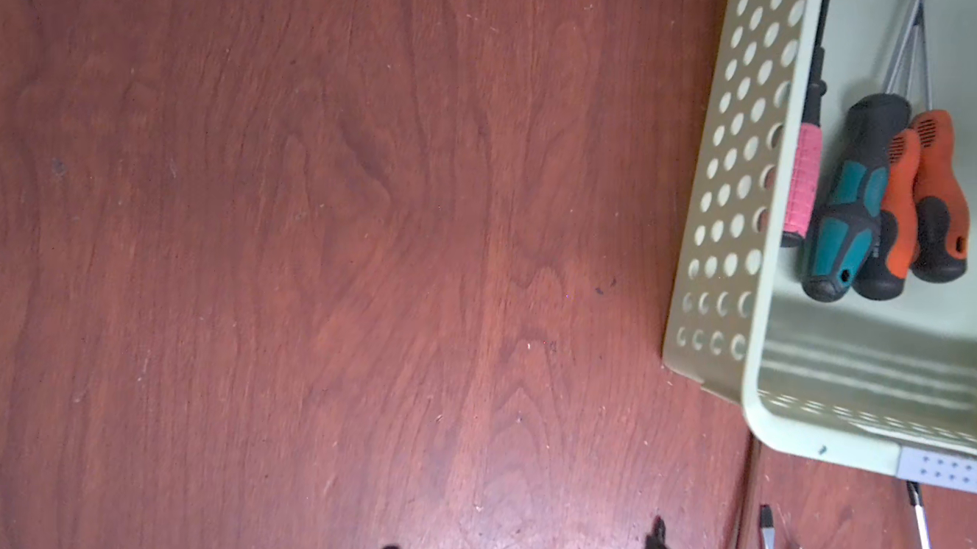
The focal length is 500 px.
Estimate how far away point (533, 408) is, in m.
0.24
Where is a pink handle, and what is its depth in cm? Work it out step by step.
Location: (805, 216)
Endpoints: (796, 236), (813, 125)
Span in pixels = √((813 - 796)² + (236 - 125)²) = 112 px
Actual span ≈ 5.2 cm
Depth = focal length · actual span / span in pixels = 500 · 5.2 / 112 = 23.2 cm
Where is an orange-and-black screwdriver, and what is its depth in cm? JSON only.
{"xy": [942, 210], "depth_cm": 24.9}
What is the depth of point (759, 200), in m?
0.18
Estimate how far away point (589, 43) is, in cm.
24.6
